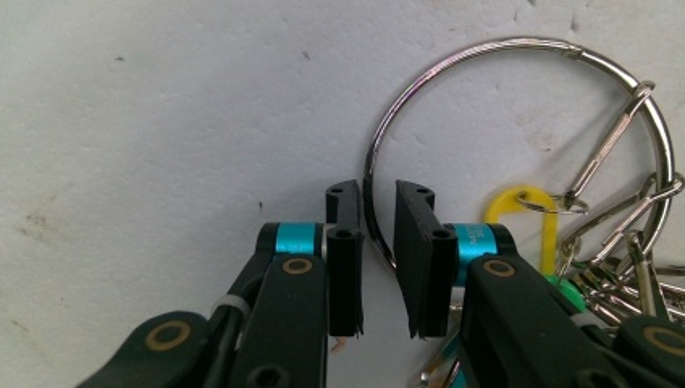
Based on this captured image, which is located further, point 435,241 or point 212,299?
point 212,299

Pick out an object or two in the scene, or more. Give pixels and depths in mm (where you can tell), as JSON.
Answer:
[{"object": "large metal key ring", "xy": [516, 44]}, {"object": "yellow tag", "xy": [550, 235], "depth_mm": 109}]

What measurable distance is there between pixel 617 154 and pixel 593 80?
0.078 feet

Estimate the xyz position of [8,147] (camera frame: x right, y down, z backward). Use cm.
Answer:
(-10.5, -1.5, -11.0)

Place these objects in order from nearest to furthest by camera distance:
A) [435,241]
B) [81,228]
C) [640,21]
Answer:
[435,241]
[640,21]
[81,228]

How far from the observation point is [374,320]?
0.397 ft

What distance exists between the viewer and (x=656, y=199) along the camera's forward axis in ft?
0.34

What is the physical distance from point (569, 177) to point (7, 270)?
18.8 cm

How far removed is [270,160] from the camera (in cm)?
10.8

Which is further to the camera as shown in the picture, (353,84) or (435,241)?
(353,84)

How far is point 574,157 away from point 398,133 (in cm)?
5.4

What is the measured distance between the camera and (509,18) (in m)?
0.10

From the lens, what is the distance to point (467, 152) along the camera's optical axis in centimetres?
10.6

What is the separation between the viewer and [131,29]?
100 millimetres

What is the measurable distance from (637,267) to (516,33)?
79 mm

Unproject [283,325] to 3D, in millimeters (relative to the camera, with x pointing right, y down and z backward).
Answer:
(-9, 20, -54)

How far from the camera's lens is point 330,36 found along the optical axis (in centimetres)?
9.9

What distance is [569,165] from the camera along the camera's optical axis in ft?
0.35
